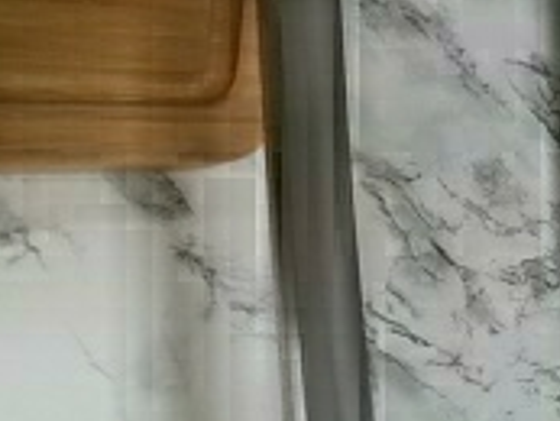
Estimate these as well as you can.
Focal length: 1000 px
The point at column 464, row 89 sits 33.1 cm from the camera.
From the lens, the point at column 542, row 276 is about 33.9 cm away.
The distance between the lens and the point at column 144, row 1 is 24.9 cm.
